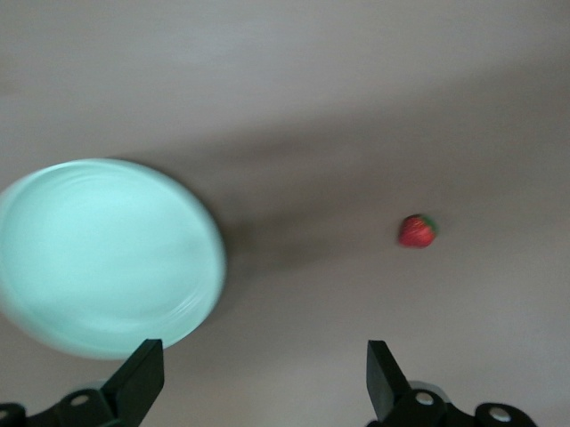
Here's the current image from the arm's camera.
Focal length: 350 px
Determine whether the mint-green plate at [113, 257] lies to the left or right of the gripper fingers in image coordinates.
Left.

Would the strawberry at [419, 230] remain out of reach after the fingertips travel 100 millimetres straight toward it? True or false?
True.

Would a 300 millimetres forward shift leave the gripper's fingertips beyond the mint-green plate at [113, 257]? True or false?
True.

